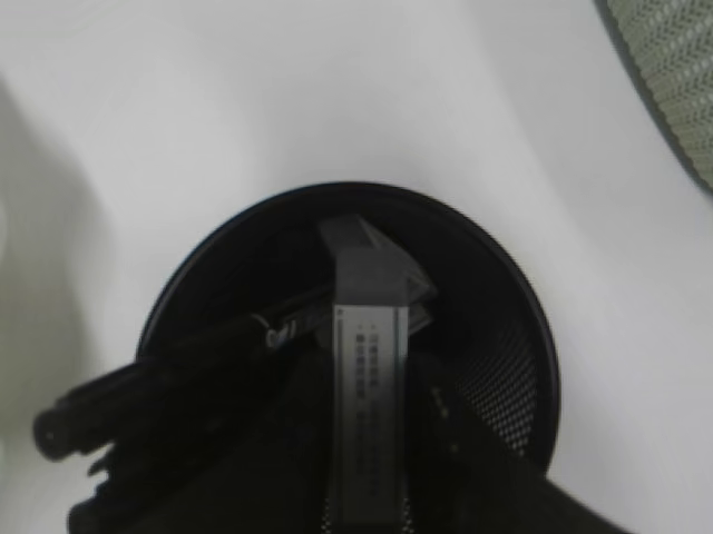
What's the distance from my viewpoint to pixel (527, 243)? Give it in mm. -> Roughly 214 millimetres.
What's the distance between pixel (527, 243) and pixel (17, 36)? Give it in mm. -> The distance is about 206 millimetres.
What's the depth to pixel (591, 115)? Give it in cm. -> I'd say 22.0 centimetres.
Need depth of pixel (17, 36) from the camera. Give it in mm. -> Around 202 millimetres.
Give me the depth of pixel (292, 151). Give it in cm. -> 20.8 centimetres.
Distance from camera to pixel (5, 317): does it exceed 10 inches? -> nope
